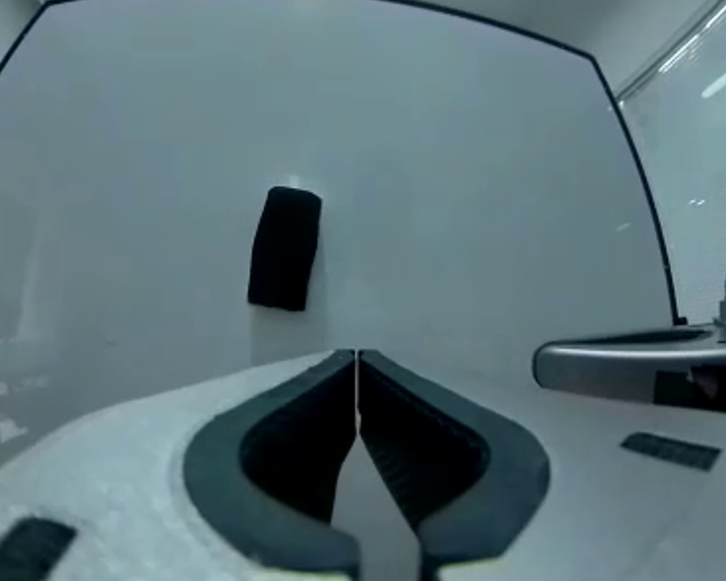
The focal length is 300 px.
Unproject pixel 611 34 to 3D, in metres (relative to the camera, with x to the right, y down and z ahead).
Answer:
(1.643, -1.480, 1.111)

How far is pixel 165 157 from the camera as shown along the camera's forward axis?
0.868ft

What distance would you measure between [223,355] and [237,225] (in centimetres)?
12.4

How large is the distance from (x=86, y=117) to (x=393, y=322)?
0.44 meters

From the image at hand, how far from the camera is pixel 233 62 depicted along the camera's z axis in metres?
0.29

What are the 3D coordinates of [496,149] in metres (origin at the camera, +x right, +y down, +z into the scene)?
(0.181, -0.178, 0.345)

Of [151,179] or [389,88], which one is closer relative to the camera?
[151,179]

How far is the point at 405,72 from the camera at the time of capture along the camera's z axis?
332 mm

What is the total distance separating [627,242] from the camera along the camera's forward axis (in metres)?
0.38

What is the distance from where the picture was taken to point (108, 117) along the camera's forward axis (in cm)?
25.1

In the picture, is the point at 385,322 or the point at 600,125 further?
the point at 600,125

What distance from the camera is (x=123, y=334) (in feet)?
0.81

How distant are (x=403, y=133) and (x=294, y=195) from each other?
0.530 feet

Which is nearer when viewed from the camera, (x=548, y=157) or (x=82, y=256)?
(x=82, y=256)

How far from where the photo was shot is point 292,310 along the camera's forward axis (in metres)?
0.28

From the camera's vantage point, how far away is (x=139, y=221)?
256 mm

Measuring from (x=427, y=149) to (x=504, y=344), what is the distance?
239 millimetres

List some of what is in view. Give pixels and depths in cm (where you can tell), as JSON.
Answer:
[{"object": "grey lever", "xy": [649, 361]}, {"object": "whiteboard", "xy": [492, 179], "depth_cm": 33.8}, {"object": "dark eraser", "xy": [284, 250], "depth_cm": 25.8}]
